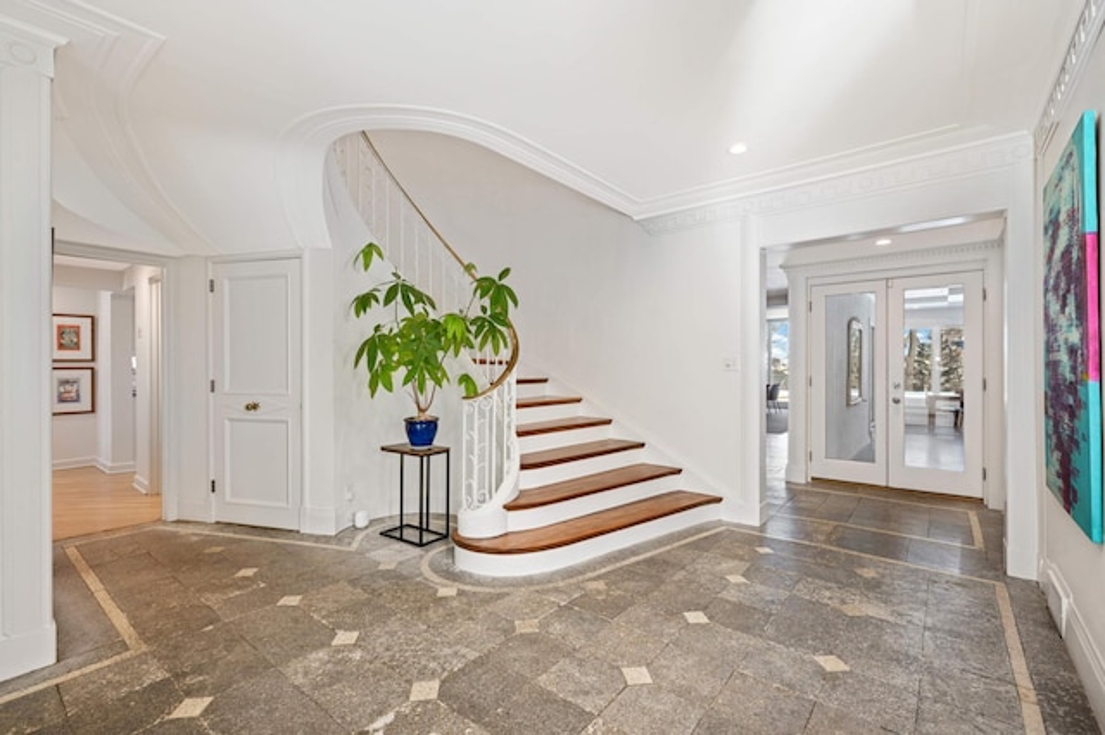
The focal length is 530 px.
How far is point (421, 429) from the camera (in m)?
3.846
